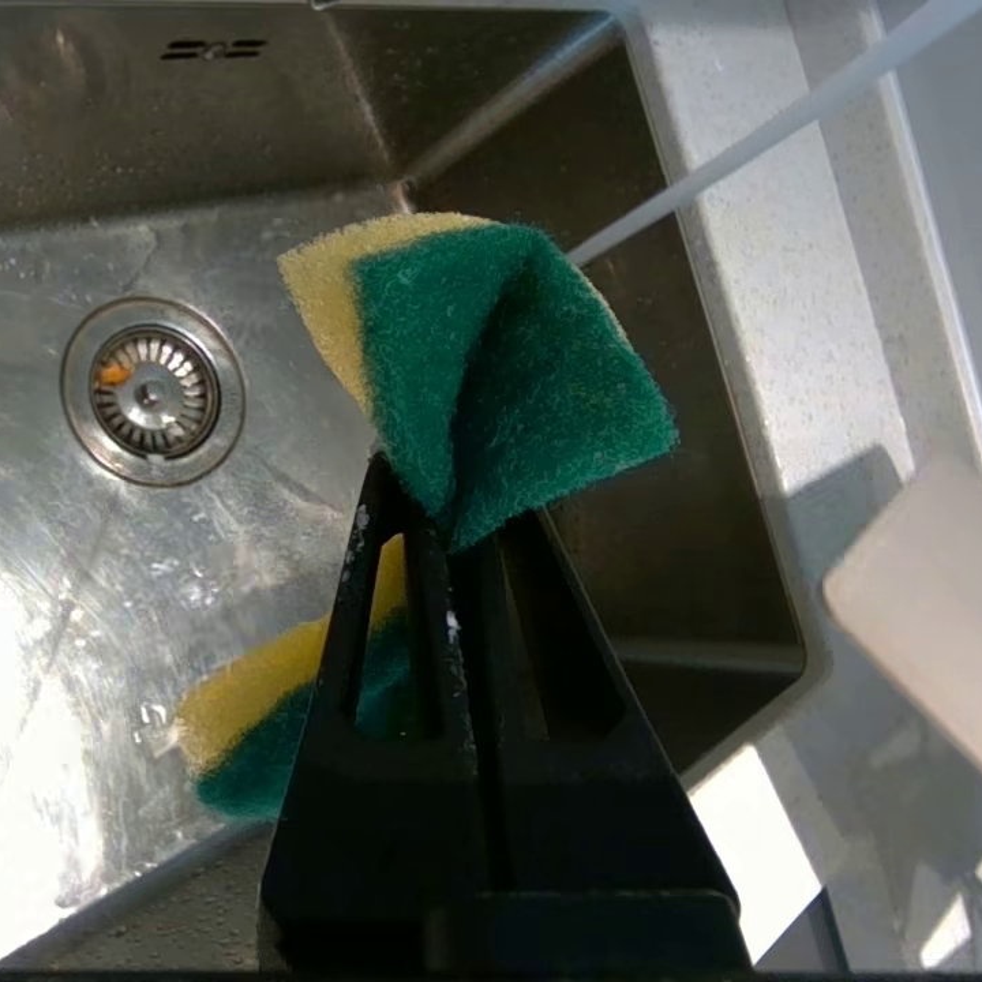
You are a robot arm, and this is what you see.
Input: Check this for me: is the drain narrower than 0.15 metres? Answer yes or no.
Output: Yes.
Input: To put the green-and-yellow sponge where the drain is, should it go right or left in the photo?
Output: Left.
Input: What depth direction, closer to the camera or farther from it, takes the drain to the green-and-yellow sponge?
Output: Closer.
